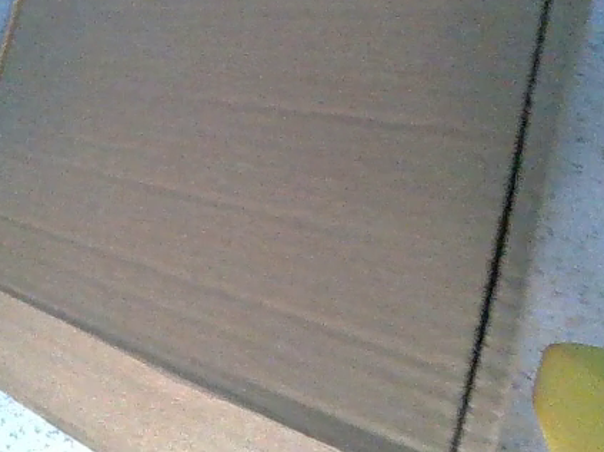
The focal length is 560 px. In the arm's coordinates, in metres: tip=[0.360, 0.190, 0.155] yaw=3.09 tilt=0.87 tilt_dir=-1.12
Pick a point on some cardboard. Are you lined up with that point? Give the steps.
Cardboard: pixel (247, 204)
Spot straight below the gripper: (406, 350)
Gap right in the picture ~ -0.055 m
Gap up in the picture ~ 0.051 m
Picture right, in the arm's axes = (cos(yaw), sin(yaw)) = (cos(3.09), sin(3.09)) = (-0.999, 0.052)
Picture up, in the arm's axes = (-sin(yaw), cos(yaw)) = (-0.052, -0.999)
Move = gap right * picture right + gap up * picture up = -0.055 * (-0.999, 0.052) + 0.051 * (-0.052, -0.999) = (0.052, -0.054) m
New position = tip + move = (0.360, 0.190) + (0.052, -0.054) = (0.412, 0.136) m
Distance to move = sqrt(0.052**2 + (-0.054)**2) = 0.075 m
Lined up (within 0.02 m)? 0.075 >= 0.02, so no
